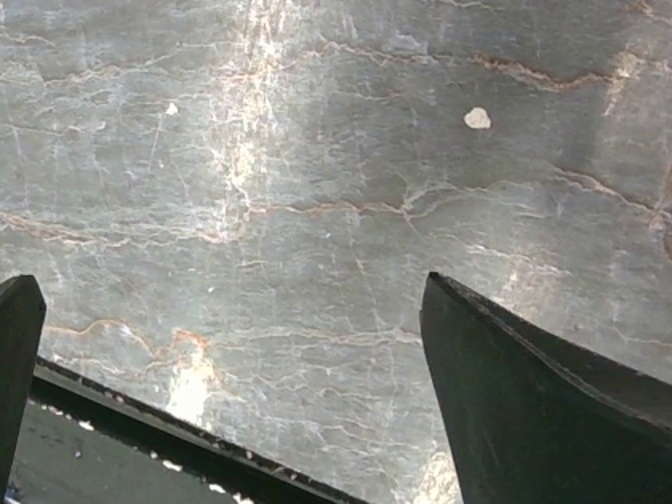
<question>The surface at (48, 428): more than 10 centimetres from the lens or not?</question>
<answer>yep</answer>
<question>Looking at this photo, what's the depth of the surface at (31, 159), in cm?</question>
<answer>24.8</answer>
<question>The surface at (480, 29) and the surface at (538, 469): which of them is farther from the lens?</question>
<answer>surface at (480, 29)</answer>
